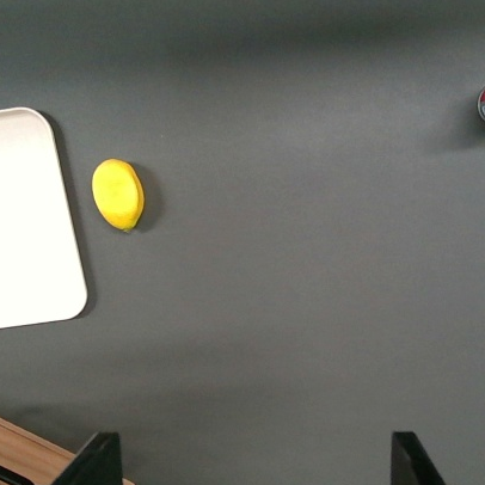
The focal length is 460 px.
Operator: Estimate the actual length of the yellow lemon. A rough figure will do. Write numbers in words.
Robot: three inches
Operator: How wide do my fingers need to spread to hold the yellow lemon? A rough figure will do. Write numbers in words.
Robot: two inches
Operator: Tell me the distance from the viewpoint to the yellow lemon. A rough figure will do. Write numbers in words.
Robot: twenty-one inches
